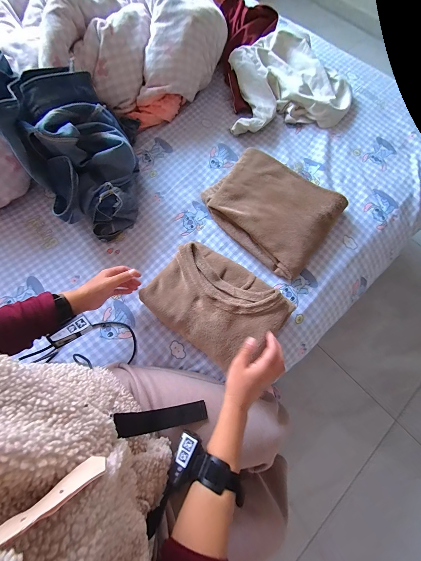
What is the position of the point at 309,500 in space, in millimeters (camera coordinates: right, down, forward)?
(415, 921, 984)

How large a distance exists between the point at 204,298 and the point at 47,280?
0.45 m

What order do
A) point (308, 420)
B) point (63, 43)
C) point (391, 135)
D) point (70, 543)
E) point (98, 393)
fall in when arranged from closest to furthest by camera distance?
point (70, 543)
point (98, 393)
point (63, 43)
point (391, 135)
point (308, 420)

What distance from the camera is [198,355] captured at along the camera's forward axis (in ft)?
1.89

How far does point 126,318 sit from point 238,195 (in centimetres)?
44.3

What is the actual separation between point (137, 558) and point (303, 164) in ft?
2.97

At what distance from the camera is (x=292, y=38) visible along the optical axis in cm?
81.5

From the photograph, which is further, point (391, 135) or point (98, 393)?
point (391, 135)

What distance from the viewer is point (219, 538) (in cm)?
29.2

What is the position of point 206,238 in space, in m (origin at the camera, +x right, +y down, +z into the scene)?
(-0.013, -0.119, 0.671)

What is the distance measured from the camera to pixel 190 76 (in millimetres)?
745

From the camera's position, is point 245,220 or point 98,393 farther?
point 245,220

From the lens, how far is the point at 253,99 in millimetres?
763

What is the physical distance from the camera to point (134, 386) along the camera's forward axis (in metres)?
0.45

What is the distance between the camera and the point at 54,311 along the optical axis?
1.434ft

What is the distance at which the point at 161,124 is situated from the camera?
79.3 cm

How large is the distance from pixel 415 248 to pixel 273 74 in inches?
52.88

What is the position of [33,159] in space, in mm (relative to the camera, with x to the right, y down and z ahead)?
(-425, -290, 567)

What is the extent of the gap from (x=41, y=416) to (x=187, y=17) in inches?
39.43

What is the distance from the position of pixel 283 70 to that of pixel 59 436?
3.565 feet

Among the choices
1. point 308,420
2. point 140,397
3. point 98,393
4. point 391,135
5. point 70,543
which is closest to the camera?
point 70,543

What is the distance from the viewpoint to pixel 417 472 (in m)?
1.12

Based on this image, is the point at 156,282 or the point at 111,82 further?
the point at 111,82
